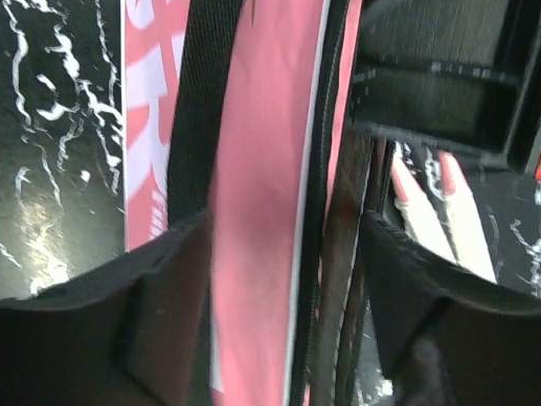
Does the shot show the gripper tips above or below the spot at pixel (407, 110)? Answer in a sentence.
The gripper tips appear below the spot at pixel (407, 110) in the shot.
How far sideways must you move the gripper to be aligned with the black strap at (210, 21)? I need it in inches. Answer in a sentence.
In the left-right direction, the black strap at (210, 21) is displaced from the claw by 1.0 in left.
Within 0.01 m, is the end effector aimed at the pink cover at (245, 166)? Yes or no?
no
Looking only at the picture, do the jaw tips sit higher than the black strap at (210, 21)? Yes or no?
No.
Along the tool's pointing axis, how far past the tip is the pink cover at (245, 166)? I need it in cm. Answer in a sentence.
Along the tool axis, the pink cover at (245, 166) sits beyond the tool tip by 1.0 cm.
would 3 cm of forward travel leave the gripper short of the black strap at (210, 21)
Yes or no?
yes
